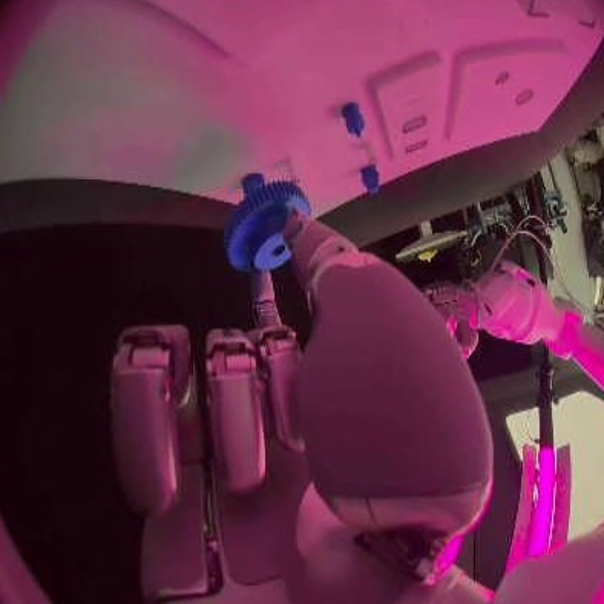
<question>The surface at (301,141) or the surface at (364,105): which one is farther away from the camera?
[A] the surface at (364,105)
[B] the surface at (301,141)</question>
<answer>B</answer>
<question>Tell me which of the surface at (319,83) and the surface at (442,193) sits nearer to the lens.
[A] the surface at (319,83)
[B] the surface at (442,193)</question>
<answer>A</answer>
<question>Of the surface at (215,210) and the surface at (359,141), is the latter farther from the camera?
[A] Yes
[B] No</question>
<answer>B</answer>
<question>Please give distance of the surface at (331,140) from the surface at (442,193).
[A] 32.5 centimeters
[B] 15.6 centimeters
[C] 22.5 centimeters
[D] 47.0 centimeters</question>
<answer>A</answer>
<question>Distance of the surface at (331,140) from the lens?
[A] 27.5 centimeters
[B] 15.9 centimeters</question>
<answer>B</answer>
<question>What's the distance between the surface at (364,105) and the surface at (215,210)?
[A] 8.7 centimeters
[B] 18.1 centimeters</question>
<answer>B</answer>
